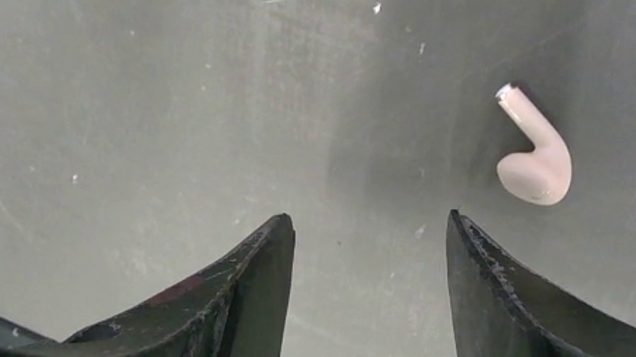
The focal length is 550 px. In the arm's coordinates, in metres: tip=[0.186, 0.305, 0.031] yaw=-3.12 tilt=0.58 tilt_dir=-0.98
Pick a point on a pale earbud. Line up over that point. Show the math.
Pale earbud: pixel (535, 177)
Where the gripper would land: (393, 193)
Offset right in the picture ≈ 0.040 m
Offset up in the picture ≈ 0.015 m
Picture right, in the arm's axes = (cos(yaw), sin(yaw)) = (cos(-3.12), sin(-3.12)) = (-1.000, -0.022)
Picture up, in the arm's axes = (-sin(yaw), cos(yaw)) = (0.022, -1.000)
Move = offset right × picture right + offset up × picture up = 0.040 × (-1.000, -0.022) + 0.015 × (0.022, -1.000) = (-0.040, -0.016) m
Goal = tip + move = (0.186, 0.305) + (-0.040, -0.016) = (0.146, 0.289) m
Distance to move = √((-0.040)² + (-0.016)²) = 0.043 m
Lined up already (within 0.02 m)? 0.043 ≥ 0.02, so no
